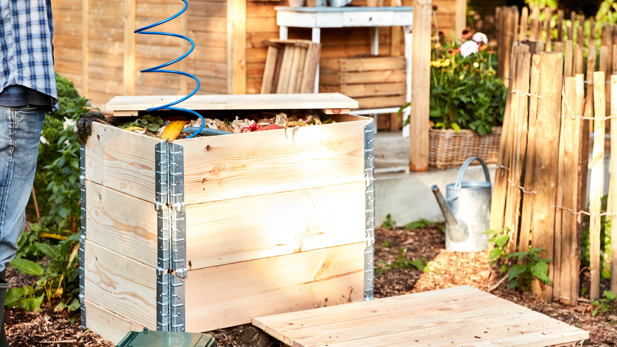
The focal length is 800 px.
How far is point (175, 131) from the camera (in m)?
3.27
